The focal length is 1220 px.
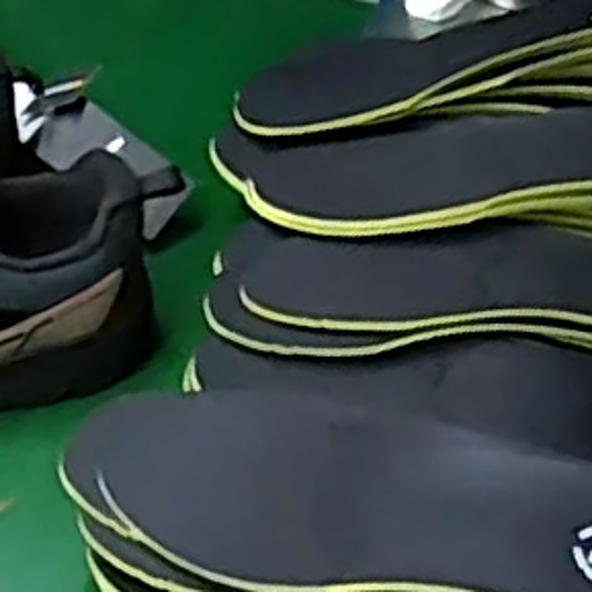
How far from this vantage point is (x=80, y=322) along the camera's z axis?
2.221 feet

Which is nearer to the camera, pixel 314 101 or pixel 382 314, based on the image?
pixel 382 314

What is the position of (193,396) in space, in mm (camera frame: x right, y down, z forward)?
(-55, 54, 656)

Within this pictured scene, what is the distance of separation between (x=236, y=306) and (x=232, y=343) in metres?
0.025

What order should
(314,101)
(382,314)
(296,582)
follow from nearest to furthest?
(296,582) < (382,314) < (314,101)

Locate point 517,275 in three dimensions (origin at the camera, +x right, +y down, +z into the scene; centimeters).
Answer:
(12.4, -1.2, 70.0)

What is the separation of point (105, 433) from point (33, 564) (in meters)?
0.086

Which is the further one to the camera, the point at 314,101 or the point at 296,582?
the point at 314,101

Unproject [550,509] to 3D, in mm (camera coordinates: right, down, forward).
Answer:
(107, 90, 535)

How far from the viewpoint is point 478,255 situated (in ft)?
2.340

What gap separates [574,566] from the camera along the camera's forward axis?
51.5 centimetres

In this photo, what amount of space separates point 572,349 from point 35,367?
0.301m

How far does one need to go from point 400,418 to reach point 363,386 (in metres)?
0.033

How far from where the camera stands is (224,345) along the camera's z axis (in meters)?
0.694

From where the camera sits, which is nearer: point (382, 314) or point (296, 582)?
point (296, 582)

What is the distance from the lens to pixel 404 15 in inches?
42.92

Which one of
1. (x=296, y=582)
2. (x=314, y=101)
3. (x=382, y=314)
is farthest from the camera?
(x=314, y=101)

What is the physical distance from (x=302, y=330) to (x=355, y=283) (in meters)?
0.045

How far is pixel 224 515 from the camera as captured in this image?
22.04 inches

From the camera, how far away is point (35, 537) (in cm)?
64.6

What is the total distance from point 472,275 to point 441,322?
38 millimetres

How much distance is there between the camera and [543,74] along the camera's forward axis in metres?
0.836

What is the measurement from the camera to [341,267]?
72.2 centimetres
